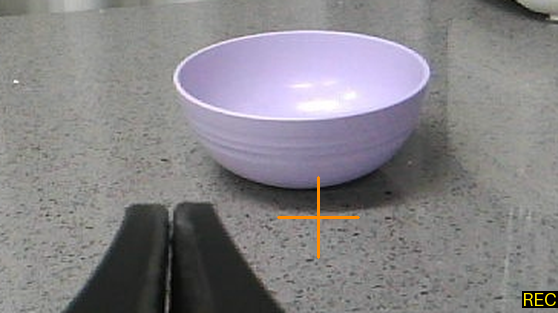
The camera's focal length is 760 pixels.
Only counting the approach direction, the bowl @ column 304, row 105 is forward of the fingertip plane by 323 mm.
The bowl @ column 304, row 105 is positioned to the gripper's right.
